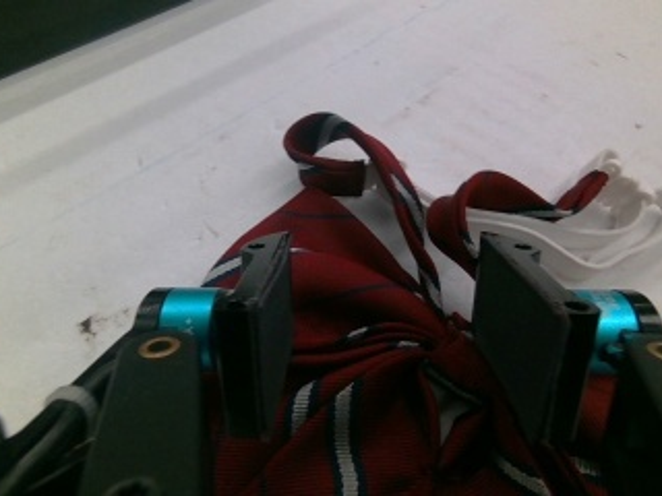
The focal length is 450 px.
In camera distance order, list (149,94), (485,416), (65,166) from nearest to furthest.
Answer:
(485,416), (65,166), (149,94)

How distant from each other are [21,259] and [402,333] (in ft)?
0.36

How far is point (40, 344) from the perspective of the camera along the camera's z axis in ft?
0.38

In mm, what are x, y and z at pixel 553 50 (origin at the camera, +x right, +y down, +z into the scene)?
(96, -85, 190)

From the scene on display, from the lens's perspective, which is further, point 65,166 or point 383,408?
point 65,166

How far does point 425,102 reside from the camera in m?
0.17

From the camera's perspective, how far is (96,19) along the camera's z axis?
183 millimetres

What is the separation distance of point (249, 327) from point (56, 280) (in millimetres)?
88

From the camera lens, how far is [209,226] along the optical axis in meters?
0.14

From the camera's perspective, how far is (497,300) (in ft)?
0.28

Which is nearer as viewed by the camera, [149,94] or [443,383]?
[443,383]

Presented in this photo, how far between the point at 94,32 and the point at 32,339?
13.3cm

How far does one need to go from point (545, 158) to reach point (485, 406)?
0.328 feet

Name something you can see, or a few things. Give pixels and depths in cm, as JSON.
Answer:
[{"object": "red striped cloth", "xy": [358, 342], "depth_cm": 10.3}]

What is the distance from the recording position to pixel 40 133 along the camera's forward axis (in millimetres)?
158

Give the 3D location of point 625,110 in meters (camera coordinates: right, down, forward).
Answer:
(0.115, -0.054, 0.170)

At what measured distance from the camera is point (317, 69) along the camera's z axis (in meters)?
0.18

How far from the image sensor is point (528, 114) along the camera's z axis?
16.8 centimetres
